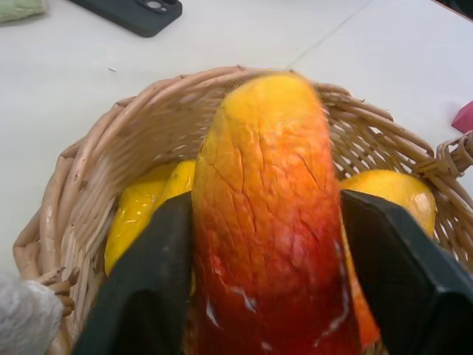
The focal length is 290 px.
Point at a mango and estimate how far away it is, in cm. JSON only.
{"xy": [270, 214], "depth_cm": 7.3}
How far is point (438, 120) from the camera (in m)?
0.340
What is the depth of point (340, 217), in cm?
8.4
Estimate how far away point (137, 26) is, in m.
0.326
